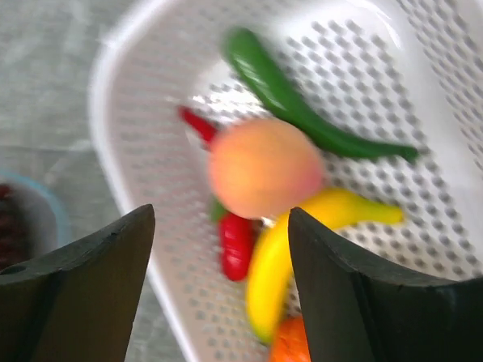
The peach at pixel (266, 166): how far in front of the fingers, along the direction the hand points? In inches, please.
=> Around 2.0 in forward.
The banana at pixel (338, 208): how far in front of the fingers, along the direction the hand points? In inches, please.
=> Around 1.9 in forward.
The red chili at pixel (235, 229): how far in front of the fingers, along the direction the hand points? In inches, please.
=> Around 2.1 in forward.
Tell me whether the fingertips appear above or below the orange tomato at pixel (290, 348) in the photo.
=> In the photo, the fingertips are above the orange tomato at pixel (290, 348).
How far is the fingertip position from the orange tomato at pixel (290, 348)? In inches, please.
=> About 6.0 in straight-line.
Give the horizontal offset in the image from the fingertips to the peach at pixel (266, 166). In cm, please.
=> My estimate is 2.8 cm to the right.
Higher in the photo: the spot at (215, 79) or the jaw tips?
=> In the photo, the spot at (215, 79) appears higher than the jaw tips.
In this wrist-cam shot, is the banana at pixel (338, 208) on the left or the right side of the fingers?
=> Looks like right.
